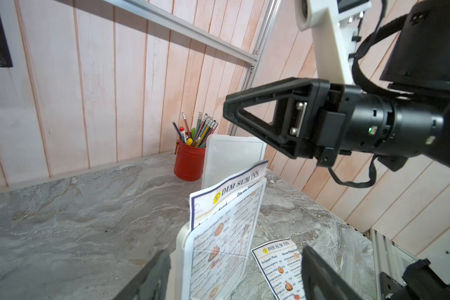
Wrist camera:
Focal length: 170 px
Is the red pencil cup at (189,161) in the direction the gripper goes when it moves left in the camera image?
yes
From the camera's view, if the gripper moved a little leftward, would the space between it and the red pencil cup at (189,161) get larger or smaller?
smaller
